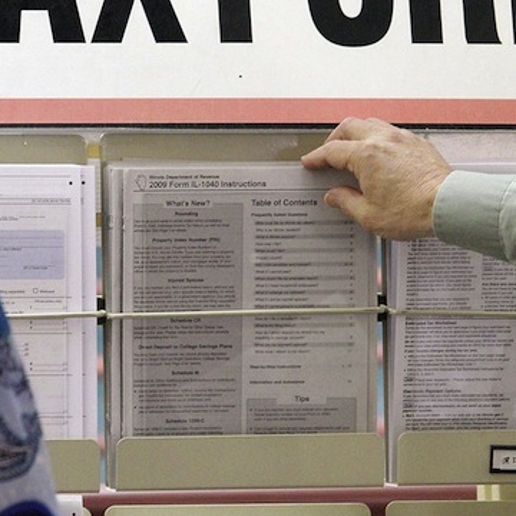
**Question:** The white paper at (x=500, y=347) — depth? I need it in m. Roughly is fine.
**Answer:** 1.73 m

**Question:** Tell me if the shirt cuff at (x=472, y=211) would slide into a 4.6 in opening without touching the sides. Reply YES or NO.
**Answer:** YES

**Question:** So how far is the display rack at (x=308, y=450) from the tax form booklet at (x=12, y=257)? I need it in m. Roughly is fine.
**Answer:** 0.29 m

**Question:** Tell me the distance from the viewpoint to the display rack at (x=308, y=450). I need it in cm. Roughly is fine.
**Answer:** 169 cm

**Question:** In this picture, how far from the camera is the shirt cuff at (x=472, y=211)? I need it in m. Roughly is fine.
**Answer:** 1.64 m

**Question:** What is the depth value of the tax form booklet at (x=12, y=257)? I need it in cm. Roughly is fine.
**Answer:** 169 cm

